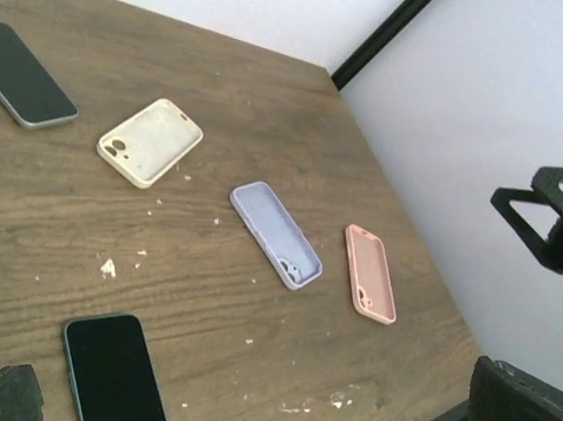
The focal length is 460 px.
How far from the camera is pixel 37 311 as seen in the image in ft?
1.212

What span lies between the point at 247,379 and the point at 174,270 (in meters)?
0.135

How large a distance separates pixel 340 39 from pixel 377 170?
292 mm

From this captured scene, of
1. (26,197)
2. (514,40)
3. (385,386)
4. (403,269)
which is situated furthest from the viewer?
(514,40)

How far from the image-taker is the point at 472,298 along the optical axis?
0.856m

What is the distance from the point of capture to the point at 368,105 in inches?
40.49

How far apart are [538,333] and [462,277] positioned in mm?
151

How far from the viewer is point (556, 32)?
78.1 cm

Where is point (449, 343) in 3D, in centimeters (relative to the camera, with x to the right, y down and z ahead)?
(26.4, 21.1, 74.0)

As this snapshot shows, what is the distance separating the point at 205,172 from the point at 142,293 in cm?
20.7

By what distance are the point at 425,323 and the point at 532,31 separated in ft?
1.713

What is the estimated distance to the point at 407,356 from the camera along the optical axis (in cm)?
65.6

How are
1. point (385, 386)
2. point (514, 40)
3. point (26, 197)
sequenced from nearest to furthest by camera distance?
point (26, 197) < point (385, 386) < point (514, 40)

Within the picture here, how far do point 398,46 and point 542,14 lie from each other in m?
0.268

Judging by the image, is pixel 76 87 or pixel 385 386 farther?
pixel 385 386

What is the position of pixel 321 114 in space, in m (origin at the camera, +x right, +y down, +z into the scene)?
(0.076, -0.183, 0.900)

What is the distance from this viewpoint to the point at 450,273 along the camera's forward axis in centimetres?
88.7

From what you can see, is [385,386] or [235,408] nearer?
[235,408]

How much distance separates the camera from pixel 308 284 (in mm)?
606

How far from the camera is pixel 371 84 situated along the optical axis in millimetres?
1029

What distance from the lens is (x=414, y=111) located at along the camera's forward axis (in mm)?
953

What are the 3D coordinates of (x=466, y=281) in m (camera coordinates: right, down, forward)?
(0.339, 0.130, 0.866)

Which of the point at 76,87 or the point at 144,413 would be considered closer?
the point at 144,413
